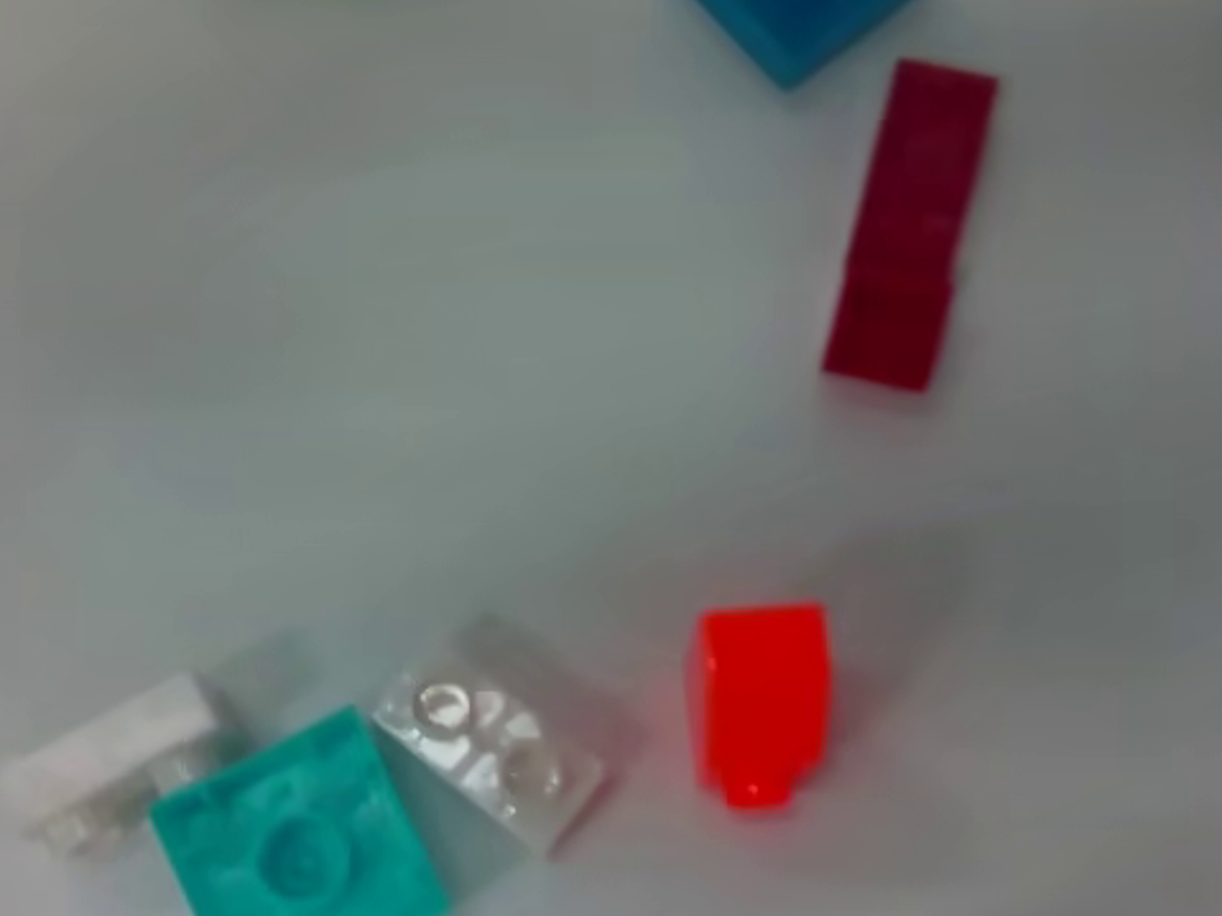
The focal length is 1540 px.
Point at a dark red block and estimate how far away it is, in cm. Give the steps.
Position in the image: (912, 223)
Edge pixels: (875, 384), (947, 68)
Size in the image = √((947 - 875)² + (384 - 68)²) = 324 px
Actual size ≈ 5.1 cm
Depth = focal length × actual size / size in the image = 1540 × 5.1 / 324 = 24.2 cm
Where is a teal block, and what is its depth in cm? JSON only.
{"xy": [304, 856], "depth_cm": 21.3}
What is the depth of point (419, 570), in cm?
23.0
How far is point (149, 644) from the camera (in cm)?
22.8
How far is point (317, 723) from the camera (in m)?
0.21
